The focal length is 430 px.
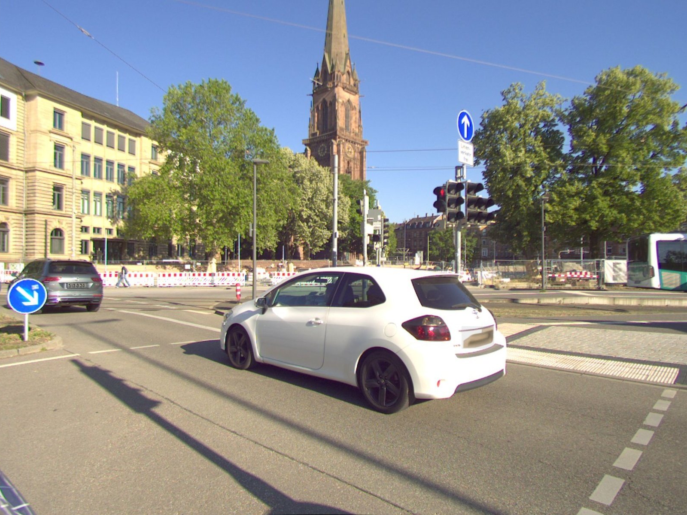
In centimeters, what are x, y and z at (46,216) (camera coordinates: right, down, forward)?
(-3227, -429, 4506)

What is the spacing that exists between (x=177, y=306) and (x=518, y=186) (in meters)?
36.6

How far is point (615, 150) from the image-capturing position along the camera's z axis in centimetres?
4012

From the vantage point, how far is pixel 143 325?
10393mm

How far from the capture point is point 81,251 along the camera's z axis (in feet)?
165

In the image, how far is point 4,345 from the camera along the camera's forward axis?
6.91 meters

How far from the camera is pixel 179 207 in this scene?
42.1 metres

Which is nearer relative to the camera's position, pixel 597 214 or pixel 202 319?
pixel 202 319

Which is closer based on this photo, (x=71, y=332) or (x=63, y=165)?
(x=71, y=332)

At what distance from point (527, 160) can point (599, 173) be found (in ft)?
32.8

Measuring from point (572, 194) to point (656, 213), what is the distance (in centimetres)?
666

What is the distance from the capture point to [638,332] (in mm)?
9303

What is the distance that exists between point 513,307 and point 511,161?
4089cm

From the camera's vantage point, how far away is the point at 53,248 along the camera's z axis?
46458 millimetres

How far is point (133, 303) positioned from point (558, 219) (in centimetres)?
3693

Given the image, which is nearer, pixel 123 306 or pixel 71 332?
pixel 71 332

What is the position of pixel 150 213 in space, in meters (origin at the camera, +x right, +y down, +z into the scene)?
(-18.59, -4.06, 40.28)

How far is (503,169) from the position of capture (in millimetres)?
45679

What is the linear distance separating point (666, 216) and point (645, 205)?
6.81 feet

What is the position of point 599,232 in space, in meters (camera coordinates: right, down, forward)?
(25.62, -2.44, 44.15)

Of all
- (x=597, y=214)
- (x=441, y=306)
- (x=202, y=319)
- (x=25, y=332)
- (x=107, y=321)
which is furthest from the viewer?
(x=597, y=214)

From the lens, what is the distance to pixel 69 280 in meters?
11.8

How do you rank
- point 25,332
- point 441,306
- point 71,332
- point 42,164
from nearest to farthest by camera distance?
point 441,306
point 25,332
point 71,332
point 42,164
